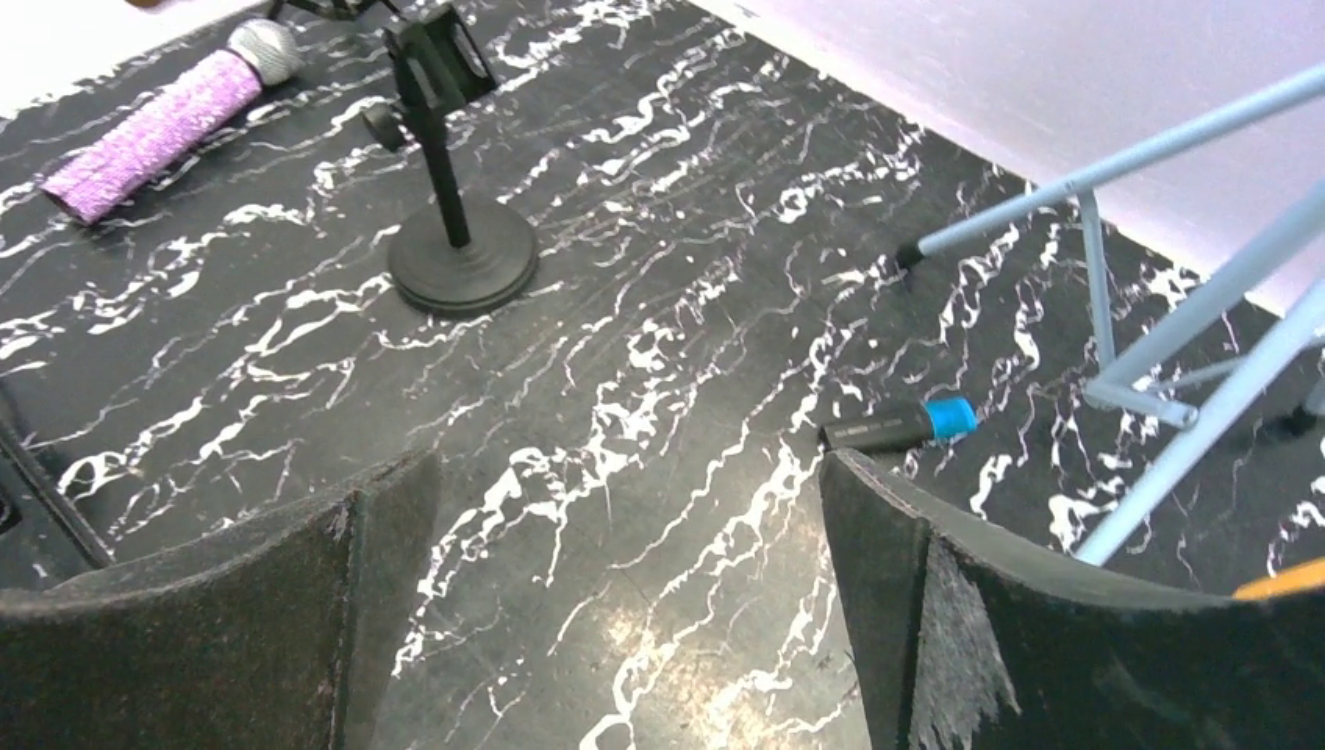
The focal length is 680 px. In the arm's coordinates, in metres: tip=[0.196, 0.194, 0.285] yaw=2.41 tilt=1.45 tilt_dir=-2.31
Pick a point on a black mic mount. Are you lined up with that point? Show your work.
Black mic mount: at (461, 257)
Spot straight below the gripper: (627, 680)
Error right in the image ~ -0.126 m
Error up in the image ~ 0.289 m
Image right, in the arm's axes = (cos(yaw), sin(yaw)) = (cos(2.41), sin(2.41)) = (-0.744, 0.668)
Image up, in the arm's axes = (-sin(yaw), cos(yaw)) = (-0.668, -0.744)
Move = error right * image right + error up * image up = -0.126 * (-0.744, 0.668) + 0.289 * (-0.668, -0.744) = (-0.099, -0.299) m
Target = tip + move = (0.196, 0.194) + (-0.099, -0.299) = (0.097, -0.105) m
Distance to move = sqrt((-0.099)**2 + (-0.299)**2) = 0.315 m
Lined up (within 0.02 m)? 0.315 >= 0.02, so no
